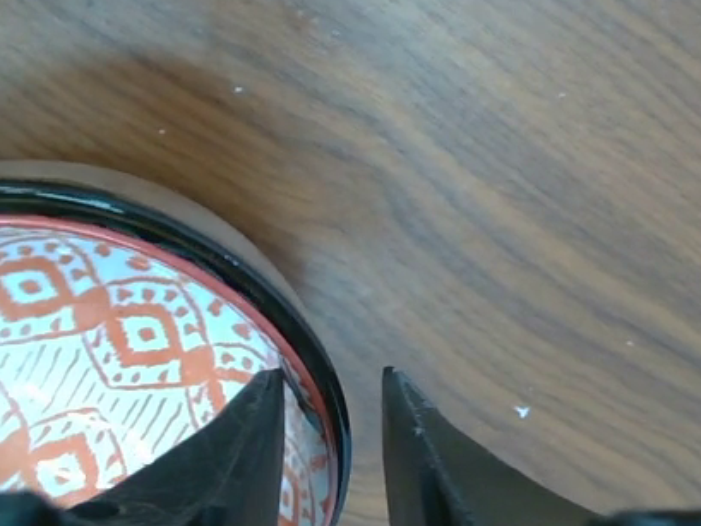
Between the surface at 650,444 and the surface at 677,227, the one that comes first in depth is the surface at 677,227.
Between the surface at 436,436 and the surface at 131,312, the one closer to the camera is the surface at 436,436.
In camera coordinates, the surface at 535,62 has a depth of 184mm.
The camera depth at the surface at 57,119 is 171mm.
